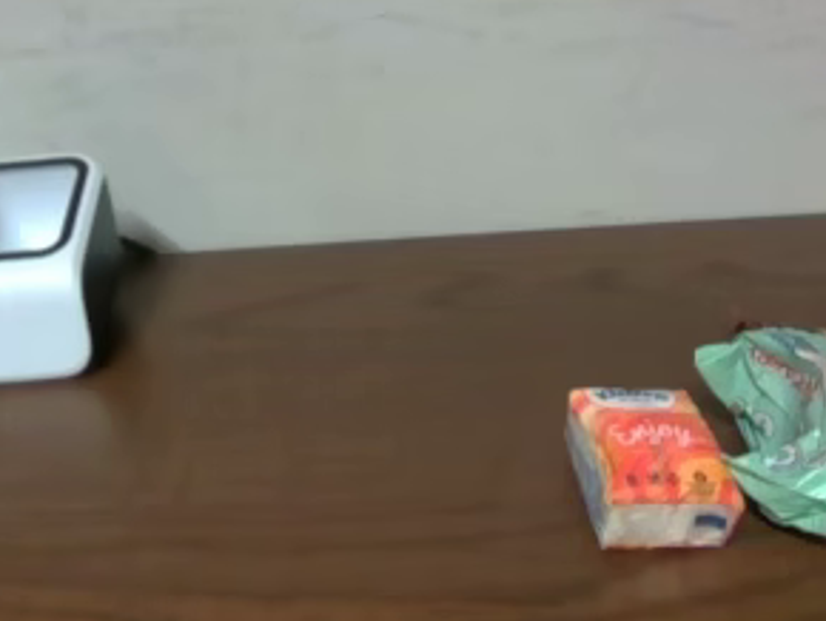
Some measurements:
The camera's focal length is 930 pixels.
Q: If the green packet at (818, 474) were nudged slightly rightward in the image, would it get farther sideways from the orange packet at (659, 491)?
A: yes
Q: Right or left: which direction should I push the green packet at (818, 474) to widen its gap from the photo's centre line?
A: right
